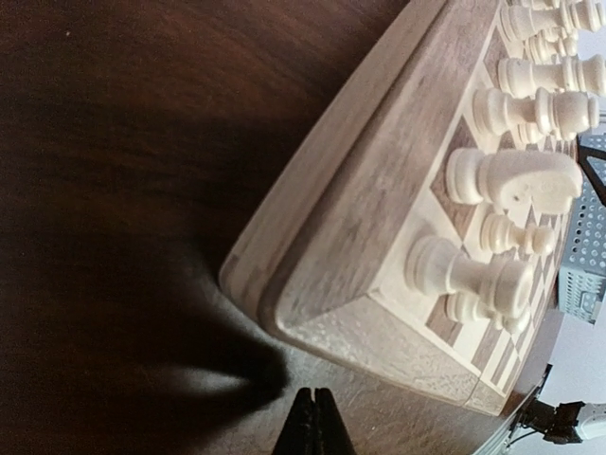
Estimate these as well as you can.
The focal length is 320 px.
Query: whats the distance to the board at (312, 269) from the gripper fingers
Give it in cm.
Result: 5.5 cm
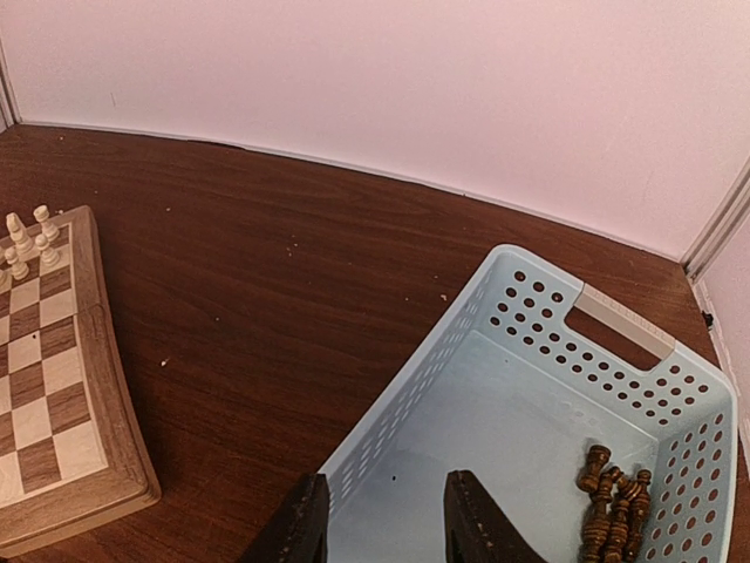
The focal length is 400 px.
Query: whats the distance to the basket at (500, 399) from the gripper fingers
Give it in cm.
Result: 19.4 cm
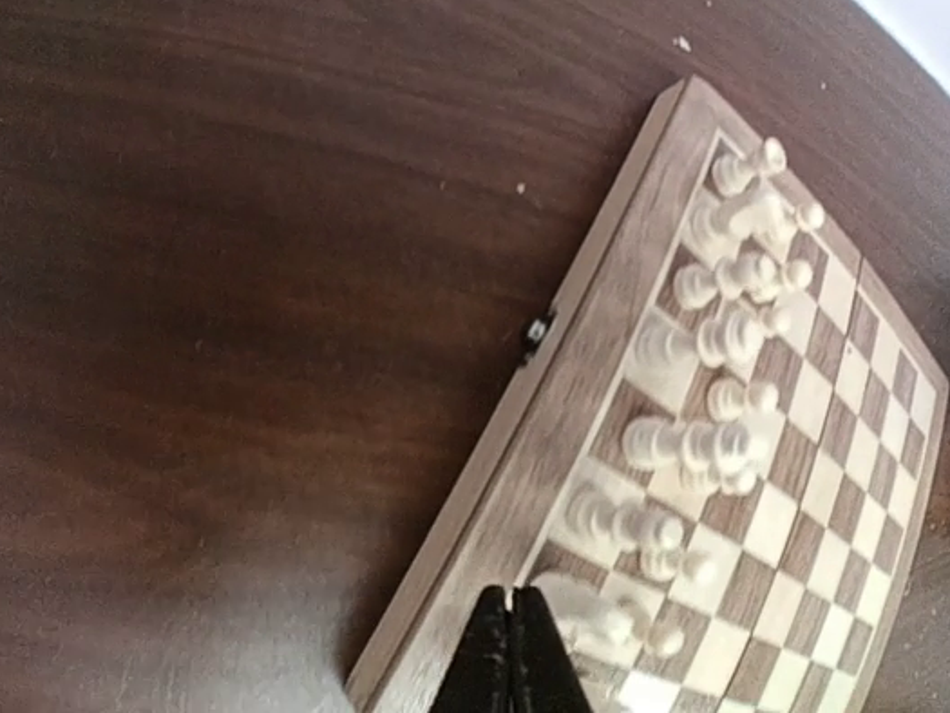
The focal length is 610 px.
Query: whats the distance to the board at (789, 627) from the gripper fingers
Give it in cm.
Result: 21.4 cm
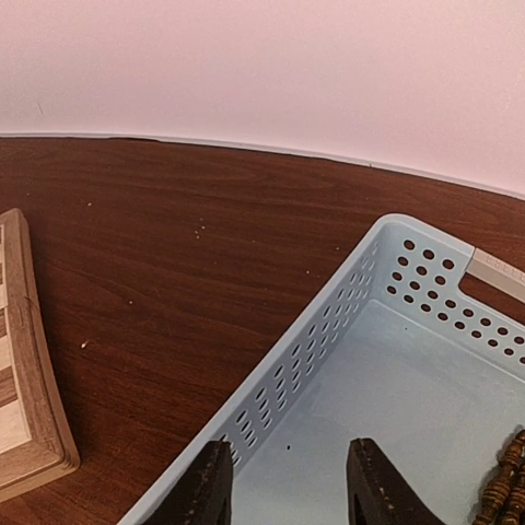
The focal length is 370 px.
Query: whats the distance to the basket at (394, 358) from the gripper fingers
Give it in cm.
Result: 18.1 cm
